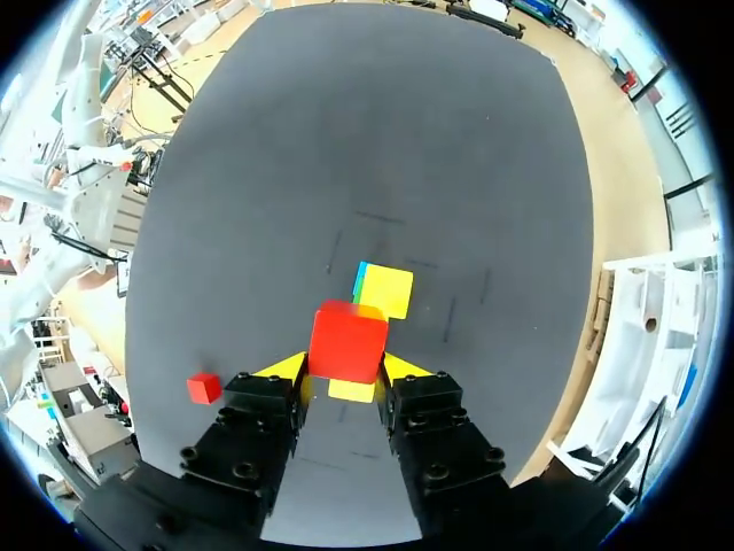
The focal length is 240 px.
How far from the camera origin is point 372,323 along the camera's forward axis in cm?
9.6

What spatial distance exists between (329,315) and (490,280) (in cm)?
20.0

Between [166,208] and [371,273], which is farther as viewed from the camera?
[166,208]

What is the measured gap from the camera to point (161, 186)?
0.282 metres

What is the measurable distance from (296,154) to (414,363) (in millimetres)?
265

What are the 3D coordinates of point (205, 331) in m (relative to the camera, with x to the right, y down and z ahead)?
(-0.181, 0.079, 0.255)

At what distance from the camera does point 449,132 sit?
9.45 inches

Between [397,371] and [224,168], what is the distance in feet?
1.021

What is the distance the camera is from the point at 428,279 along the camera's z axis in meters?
0.232

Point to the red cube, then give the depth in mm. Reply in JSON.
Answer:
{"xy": [349, 342], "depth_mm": 96}

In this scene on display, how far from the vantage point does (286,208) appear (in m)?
0.254

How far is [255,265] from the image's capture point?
0.829 ft

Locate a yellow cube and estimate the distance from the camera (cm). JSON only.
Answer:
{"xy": [384, 292], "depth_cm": 14.9}

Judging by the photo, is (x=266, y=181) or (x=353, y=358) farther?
(x=266, y=181)

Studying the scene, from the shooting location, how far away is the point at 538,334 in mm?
211

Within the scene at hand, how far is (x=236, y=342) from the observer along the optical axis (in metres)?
0.249

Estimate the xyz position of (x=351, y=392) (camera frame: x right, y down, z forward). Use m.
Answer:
(0.000, 0.083, 0.146)

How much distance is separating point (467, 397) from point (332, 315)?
21.9cm

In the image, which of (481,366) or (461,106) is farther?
(461,106)
